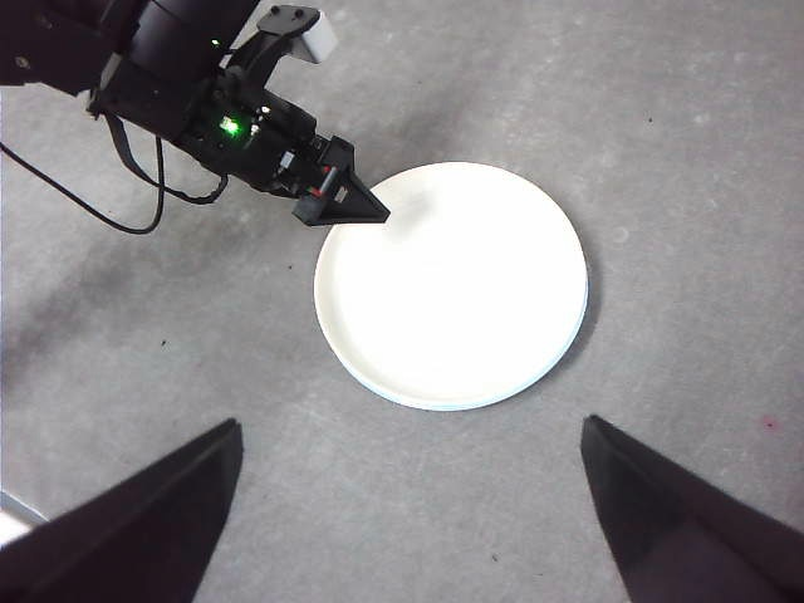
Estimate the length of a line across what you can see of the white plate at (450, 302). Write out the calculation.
Real size ≈ 20.5 cm
Edges: (358, 379), (546, 196)
Size in the image = √((546 − 358)² + (379 − 196)²) = 262 px
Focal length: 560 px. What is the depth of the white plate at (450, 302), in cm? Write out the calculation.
Depth = focal length × real size / size in the image = 560 × 20.5 / 262 = 43.8 cm
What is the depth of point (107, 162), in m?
0.600
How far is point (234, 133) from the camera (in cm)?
34.6
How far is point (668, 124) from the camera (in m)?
0.492
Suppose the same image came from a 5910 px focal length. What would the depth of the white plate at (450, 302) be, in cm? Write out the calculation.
Depth = focal length × real size / size in the image = 5910 × 20.5 / 262 = 462.4 cm
